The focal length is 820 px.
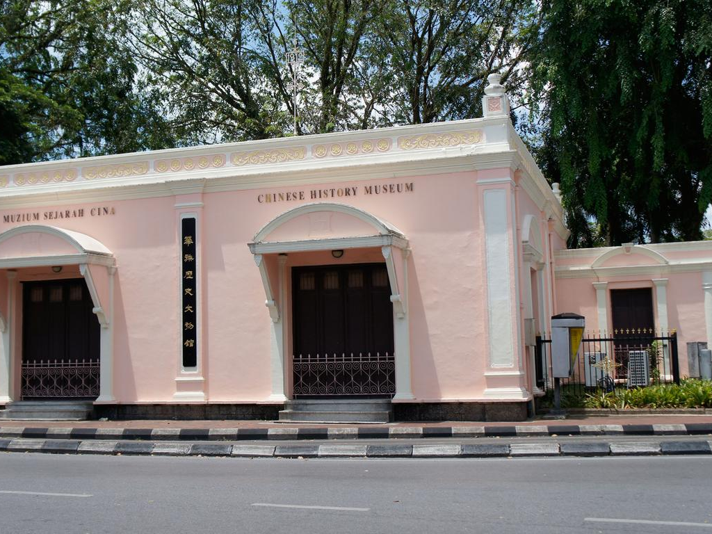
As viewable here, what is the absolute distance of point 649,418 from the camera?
13.7 metres

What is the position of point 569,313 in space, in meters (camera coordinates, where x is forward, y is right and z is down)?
(14.96, 3.83, 0.84)

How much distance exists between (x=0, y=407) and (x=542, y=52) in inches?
607

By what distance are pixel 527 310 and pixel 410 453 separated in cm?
534

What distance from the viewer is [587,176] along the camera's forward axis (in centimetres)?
2478

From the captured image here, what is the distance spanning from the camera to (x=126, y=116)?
26.4m

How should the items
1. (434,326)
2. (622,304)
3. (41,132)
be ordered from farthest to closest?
1. (41,132)
2. (622,304)
3. (434,326)

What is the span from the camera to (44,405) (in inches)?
625

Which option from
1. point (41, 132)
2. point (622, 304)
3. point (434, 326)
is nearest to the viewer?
point (434, 326)

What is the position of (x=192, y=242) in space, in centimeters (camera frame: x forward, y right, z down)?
(1554, -310, -47)

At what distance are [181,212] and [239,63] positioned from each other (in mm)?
12547

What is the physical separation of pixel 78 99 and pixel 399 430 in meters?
18.7

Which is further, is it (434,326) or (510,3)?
(510,3)

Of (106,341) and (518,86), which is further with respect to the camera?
(518,86)

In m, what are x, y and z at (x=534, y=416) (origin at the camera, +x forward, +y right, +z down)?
(14.32, 3.06, 2.58)

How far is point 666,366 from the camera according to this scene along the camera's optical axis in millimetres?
18497

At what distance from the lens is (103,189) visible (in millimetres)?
16015

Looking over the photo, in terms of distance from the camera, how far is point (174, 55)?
28036mm

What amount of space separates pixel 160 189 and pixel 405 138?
4818mm

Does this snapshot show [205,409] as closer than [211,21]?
Yes

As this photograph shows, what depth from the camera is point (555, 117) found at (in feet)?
68.6

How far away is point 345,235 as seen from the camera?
14.4m

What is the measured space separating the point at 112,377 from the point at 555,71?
12965 mm
